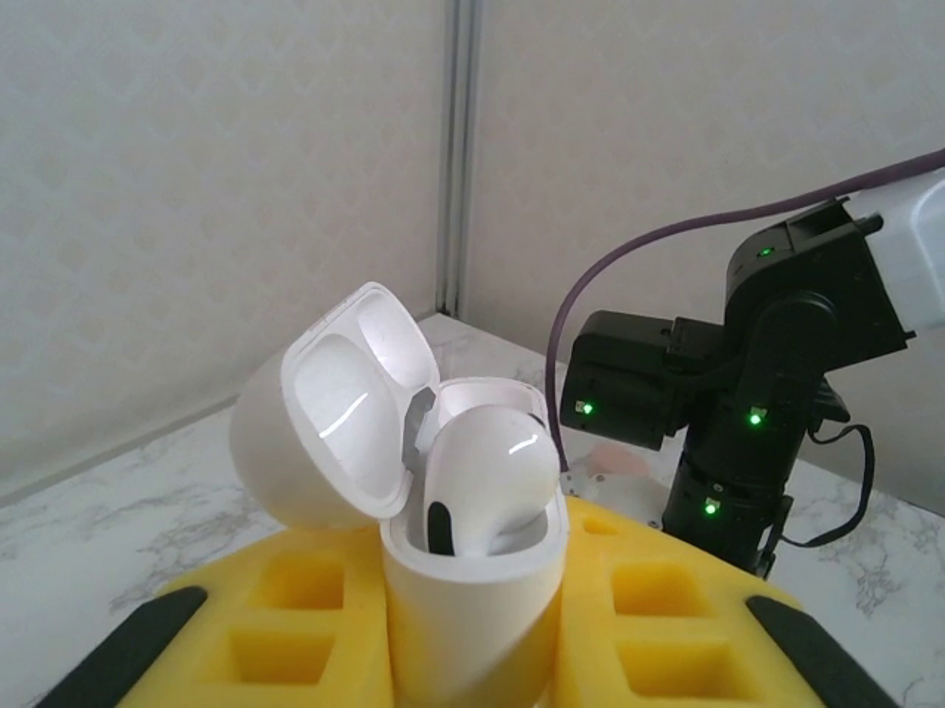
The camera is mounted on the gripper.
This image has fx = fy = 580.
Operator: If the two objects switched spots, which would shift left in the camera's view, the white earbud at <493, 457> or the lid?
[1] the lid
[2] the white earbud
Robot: 2
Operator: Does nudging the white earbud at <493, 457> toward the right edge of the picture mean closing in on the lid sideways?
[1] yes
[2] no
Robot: 2
